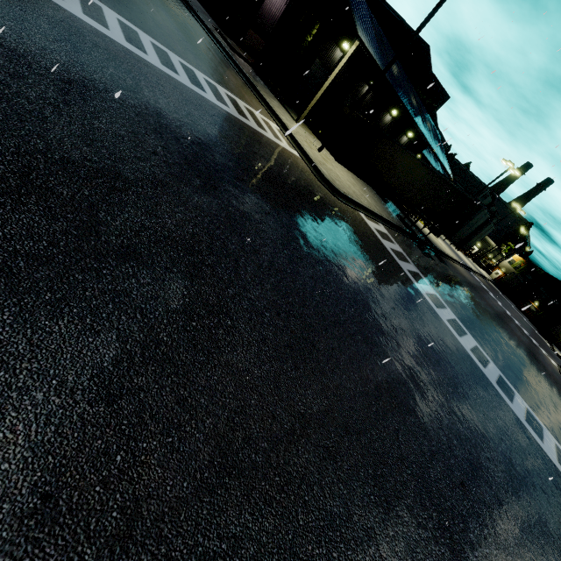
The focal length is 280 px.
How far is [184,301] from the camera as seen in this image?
3.57 m

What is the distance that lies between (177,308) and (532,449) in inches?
455

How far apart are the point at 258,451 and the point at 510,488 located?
6.69 m

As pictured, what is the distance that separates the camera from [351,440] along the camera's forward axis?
3930 mm

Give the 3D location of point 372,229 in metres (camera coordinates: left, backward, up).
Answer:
(-4.57, -14.00, 2.56)

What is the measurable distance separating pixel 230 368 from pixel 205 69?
14.0 meters

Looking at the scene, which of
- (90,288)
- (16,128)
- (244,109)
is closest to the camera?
(90,288)

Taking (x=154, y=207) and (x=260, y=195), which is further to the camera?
(x=260, y=195)

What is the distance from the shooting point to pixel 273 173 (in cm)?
931

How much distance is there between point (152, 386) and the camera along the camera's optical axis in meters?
2.68

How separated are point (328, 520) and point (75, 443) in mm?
2579

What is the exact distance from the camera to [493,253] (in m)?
60.2

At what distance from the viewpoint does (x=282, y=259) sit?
19.5 ft

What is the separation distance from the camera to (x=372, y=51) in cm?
1695

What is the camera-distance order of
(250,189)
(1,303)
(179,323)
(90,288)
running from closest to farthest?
(1,303), (90,288), (179,323), (250,189)

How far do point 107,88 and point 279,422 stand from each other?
7.05m

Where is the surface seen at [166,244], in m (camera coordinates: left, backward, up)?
(1.63, -3.99, 0.51)

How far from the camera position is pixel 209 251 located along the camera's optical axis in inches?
179

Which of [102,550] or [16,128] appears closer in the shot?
[102,550]

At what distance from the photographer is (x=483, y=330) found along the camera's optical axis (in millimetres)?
16250

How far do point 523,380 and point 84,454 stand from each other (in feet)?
63.4

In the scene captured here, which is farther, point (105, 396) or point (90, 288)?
point (90, 288)

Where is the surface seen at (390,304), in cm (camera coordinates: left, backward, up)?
(-338, -862, -74)
